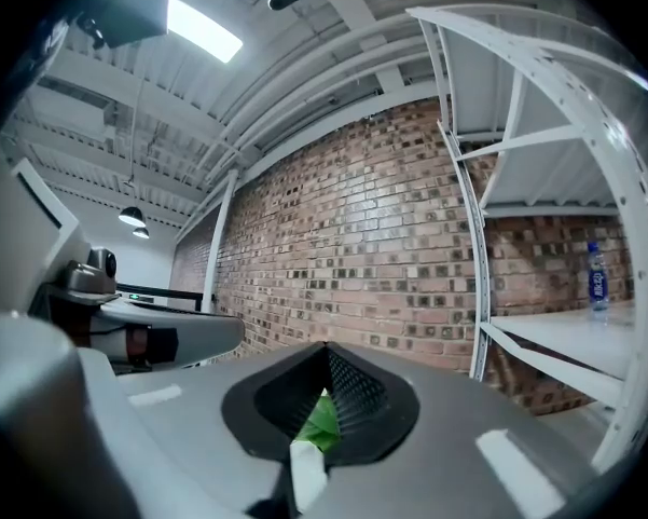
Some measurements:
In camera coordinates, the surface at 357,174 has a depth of 34.9 inches.
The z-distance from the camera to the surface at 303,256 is 39.0 inches.
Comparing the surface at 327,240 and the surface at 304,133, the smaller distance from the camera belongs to the surface at 327,240.
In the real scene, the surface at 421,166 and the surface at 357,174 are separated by 14.1 inches, point to point.
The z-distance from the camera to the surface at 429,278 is 22.8 inches.
